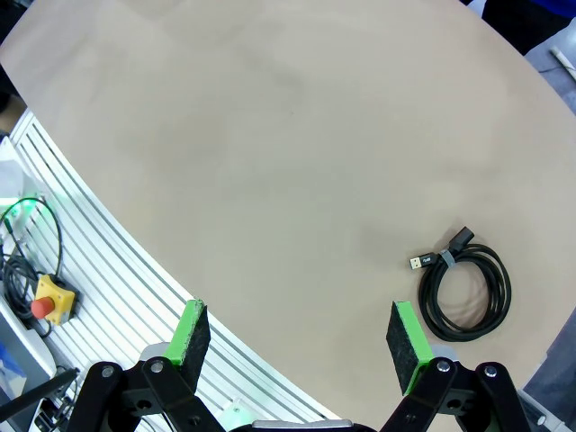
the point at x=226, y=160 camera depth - 397 mm
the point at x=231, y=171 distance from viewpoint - 396 mm
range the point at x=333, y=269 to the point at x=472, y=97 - 305 mm
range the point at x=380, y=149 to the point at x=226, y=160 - 192 mm
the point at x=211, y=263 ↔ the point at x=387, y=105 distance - 299 mm
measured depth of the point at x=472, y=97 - 377 mm
